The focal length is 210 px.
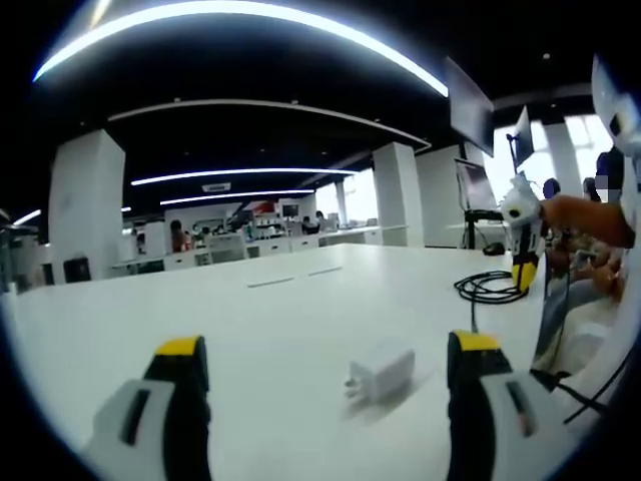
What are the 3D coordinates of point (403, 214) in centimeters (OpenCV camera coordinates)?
(166.9, -52.6, 423.8)

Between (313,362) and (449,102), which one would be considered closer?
(313,362)

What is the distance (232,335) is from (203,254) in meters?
2.199

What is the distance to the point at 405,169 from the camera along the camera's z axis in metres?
4.282

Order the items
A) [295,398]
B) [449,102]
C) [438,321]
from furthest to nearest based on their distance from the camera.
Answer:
[449,102] > [438,321] > [295,398]

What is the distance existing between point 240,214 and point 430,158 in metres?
5.487

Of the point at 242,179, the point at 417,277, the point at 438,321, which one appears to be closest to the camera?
the point at 438,321

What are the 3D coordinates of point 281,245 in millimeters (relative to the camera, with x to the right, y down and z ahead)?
(-534, 65, 2621)

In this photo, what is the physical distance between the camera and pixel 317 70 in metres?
2.020

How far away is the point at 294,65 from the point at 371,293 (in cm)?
265.5

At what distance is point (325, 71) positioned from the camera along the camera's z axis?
2049 mm

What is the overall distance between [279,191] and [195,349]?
644.3cm

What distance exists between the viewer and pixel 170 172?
3.760 metres

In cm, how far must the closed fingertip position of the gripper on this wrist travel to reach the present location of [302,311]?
24.4

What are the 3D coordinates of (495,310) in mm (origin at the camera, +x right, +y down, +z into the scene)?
(250, 103, 219)

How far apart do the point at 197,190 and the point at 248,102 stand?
160.60 inches

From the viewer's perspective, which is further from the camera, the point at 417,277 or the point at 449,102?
the point at 449,102

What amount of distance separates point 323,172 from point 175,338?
5848 mm

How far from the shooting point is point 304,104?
268.7 cm

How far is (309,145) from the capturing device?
4282mm

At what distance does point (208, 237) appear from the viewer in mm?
1961

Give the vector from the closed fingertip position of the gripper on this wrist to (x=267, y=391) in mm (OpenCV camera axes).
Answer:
(-49, 88, 28)

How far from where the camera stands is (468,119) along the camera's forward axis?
0.641 m

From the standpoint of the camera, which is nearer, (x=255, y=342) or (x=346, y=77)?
(x=255, y=342)

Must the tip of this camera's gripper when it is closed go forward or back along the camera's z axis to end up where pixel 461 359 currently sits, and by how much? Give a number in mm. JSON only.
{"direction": "back", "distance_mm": 58}

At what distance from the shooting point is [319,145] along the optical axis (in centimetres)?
434.7

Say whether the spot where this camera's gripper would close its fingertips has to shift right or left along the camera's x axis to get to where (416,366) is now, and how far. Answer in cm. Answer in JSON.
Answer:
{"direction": "right", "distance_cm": 9.2}
